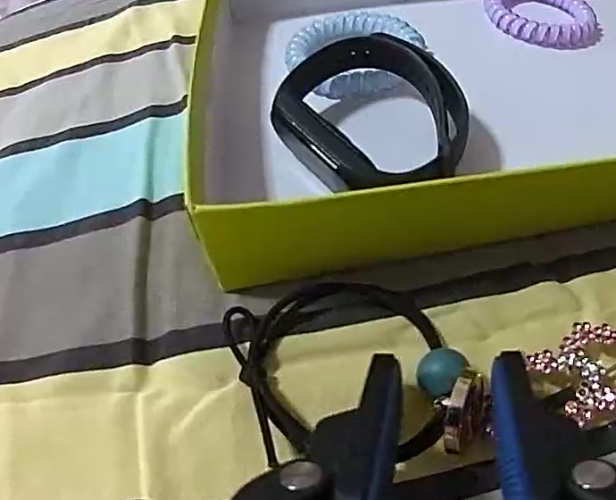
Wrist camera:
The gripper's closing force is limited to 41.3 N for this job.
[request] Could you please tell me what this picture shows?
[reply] It shows a gripper over a striped cloth, near some small accessories and an open box with a few bands inside.
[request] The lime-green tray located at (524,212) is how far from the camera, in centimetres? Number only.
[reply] 13.9
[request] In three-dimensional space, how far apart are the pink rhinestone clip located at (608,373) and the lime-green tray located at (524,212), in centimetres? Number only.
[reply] 4.9
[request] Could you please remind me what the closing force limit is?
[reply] The closing force limit is 41.3 N.
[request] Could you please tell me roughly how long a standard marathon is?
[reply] About 42.2 kilometres
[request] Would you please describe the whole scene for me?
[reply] A lime-green box with a white interior sits on a striped cloth, holding a black wristband and two coiled bands, one light blue and one lilac. In front of it lie a black cord loop with a teal bead and a sparkly pink item. The dark jaws of a gripper reach in from the bottom edge.
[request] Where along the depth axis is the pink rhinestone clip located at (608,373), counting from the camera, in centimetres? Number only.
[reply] 11.8
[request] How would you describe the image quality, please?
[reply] Slightly soft, but clear enough
